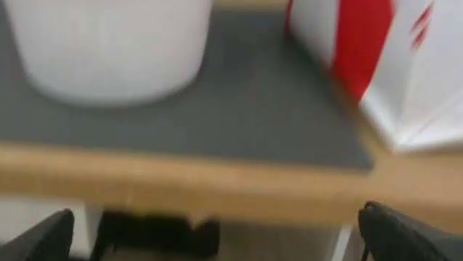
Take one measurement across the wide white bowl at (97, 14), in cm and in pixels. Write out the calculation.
Physical size ≈ 18.0 cm
Endpoints: (8, 13), (209, 16)
Size in pixels = √((209 - 8)² + (16 - 13)²) = 201 px
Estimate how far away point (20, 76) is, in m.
0.359
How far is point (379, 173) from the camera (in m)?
0.278
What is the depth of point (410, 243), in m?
0.097
